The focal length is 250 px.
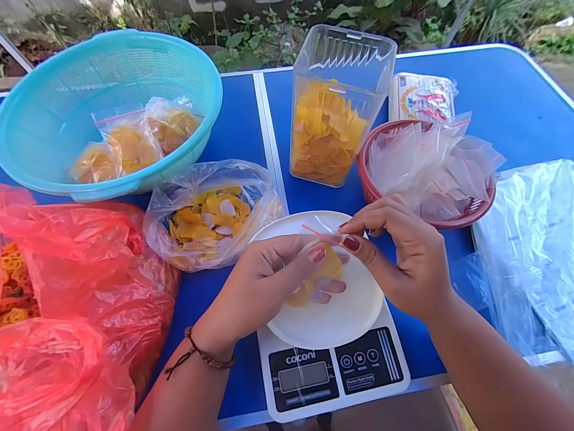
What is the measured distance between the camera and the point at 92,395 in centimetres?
20.8

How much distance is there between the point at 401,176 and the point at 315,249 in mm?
163

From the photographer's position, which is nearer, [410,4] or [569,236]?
[569,236]

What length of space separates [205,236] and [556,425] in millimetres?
417

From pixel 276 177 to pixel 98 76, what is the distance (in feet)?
1.18

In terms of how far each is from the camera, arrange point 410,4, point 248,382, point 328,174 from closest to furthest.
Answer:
point 248,382 → point 328,174 → point 410,4

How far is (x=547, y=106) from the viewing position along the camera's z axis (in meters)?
0.47

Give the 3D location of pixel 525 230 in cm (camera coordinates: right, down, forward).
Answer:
(33.5, 2.1, 35.0)

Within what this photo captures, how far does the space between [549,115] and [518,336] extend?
1.402ft

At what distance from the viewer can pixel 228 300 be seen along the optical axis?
22.0 centimetres

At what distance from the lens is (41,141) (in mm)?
374

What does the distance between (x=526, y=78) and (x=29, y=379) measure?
0.83m

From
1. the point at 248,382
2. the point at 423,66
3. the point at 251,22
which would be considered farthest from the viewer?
the point at 251,22

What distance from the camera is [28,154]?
34.7cm

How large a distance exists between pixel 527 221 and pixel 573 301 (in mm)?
109

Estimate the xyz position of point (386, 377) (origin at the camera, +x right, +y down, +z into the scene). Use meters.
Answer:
(0.110, 0.179, 0.275)

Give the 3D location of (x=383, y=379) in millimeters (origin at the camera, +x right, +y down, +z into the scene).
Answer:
(106, 180, 274)

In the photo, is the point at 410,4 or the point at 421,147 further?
the point at 410,4

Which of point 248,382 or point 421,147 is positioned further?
point 421,147

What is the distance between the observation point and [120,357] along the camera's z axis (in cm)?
24.7

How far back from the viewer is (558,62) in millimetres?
1537

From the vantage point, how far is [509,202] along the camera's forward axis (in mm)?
367

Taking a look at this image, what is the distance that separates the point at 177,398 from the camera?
21.4 cm
